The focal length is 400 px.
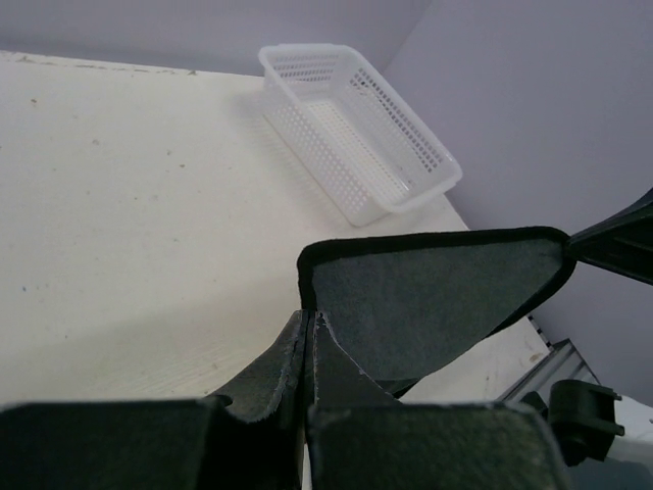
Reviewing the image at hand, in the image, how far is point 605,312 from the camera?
2.416 ft

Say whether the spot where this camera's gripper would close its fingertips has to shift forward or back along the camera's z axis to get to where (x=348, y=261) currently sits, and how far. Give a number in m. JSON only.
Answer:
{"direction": "forward", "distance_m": 0.035}

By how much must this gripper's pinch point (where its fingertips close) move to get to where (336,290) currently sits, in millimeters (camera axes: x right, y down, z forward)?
(9, -6, 28)

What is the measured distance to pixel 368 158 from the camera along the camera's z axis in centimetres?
79.1

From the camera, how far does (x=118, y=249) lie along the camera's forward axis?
1.475 ft

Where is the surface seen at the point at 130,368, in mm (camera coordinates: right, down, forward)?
(-202, 119, 392)

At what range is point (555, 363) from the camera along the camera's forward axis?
73.2 centimetres

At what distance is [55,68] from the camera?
0.539 m

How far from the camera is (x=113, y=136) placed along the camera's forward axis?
52.7cm

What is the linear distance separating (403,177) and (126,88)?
1.662 ft

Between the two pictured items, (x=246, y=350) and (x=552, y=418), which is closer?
(x=246, y=350)

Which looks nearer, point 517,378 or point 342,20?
point 517,378

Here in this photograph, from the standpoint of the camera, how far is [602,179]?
0.696 metres

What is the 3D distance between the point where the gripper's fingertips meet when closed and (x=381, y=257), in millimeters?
66

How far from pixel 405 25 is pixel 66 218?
2.587 feet

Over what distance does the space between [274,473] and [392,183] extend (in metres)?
0.758

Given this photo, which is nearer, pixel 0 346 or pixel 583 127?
pixel 0 346

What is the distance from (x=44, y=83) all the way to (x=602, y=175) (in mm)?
878

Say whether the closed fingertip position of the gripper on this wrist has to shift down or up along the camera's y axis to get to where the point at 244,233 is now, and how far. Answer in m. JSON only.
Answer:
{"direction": "up", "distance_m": 0.045}

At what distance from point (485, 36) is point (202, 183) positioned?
637 mm

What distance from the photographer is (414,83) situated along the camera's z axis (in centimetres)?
93.1

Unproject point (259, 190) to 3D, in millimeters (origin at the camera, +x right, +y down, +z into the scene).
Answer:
(-111, -88, 603)

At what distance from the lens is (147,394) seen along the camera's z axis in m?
0.388

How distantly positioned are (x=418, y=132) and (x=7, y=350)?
69.2cm

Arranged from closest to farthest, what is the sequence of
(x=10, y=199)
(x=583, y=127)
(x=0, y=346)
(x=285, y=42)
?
(x=0, y=346)
(x=10, y=199)
(x=583, y=127)
(x=285, y=42)

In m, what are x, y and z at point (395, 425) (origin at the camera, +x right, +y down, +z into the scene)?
(0.005, 0.014, 0.032)

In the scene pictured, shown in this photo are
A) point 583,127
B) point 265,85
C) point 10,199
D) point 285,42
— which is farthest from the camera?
point 285,42
